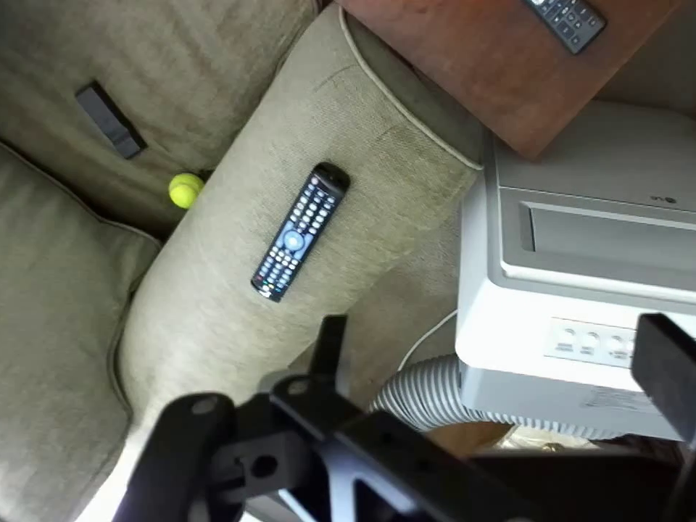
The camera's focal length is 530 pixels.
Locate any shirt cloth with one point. I can't see the shirt cloth here.
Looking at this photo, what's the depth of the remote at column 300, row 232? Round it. 66 cm.
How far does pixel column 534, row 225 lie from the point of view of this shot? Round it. 62 cm.
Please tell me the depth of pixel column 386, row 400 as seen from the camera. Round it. 101 cm.
